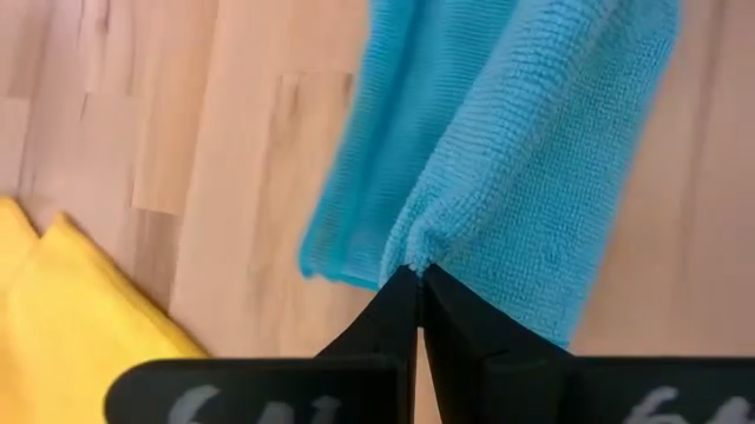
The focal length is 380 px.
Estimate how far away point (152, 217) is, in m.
0.204
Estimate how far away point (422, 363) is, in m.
0.158
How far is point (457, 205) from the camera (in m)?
0.121
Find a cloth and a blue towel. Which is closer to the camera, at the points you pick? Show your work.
Cloth: pixel (85, 329), depth ≈ 20.4 cm
Blue towel: pixel (507, 83), depth ≈ 12.6 cm
Compare the depths: 12.6 < 20.4
Closer: blue towel
